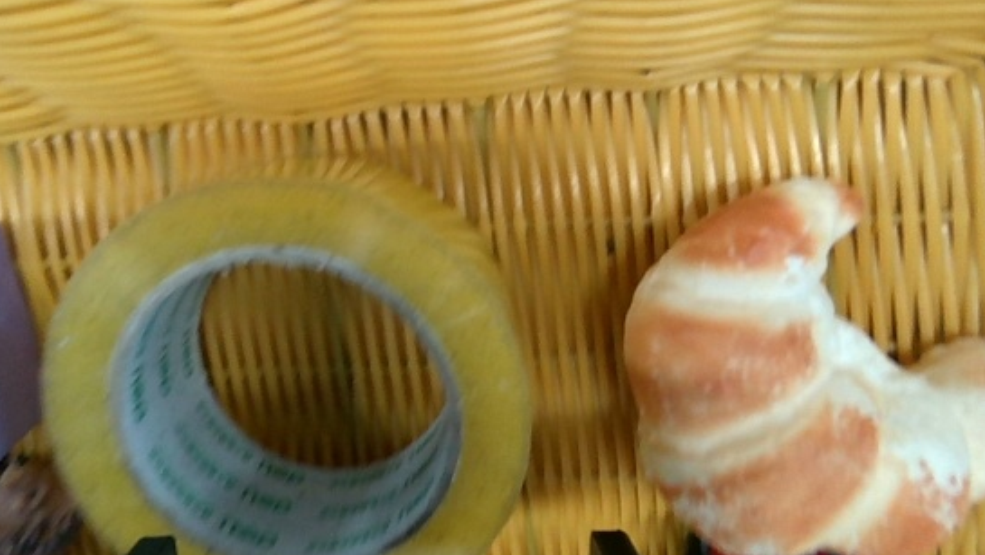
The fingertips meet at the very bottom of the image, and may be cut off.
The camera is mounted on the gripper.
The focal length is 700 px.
Operator: How should I move, left or right, to get my gripper in line with the tape at x=284, y=395?
Robot: Left
Operator: Along the approach direction, how far is the tape at x=284, y=395 past the fingertips?
Robot: Approx. 0.046 m
Operator: Check the wrist cam and decide if the hand goes up or down to aim at the tape at x=284, y=395.
Robot: Up
